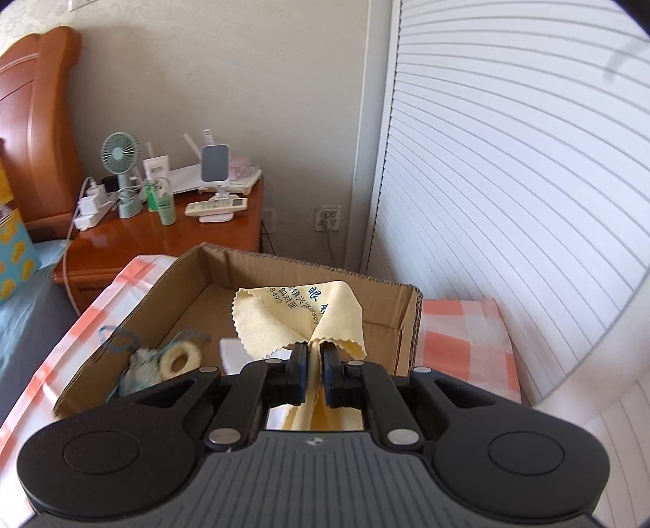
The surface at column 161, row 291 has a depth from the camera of 11.3 inches.
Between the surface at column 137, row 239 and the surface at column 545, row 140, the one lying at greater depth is the surface at column 137, row 239.
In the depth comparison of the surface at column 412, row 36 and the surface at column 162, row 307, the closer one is the surface at column 162, row 307.
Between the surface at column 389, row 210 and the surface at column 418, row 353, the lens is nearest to the surface at column 418, row 353.
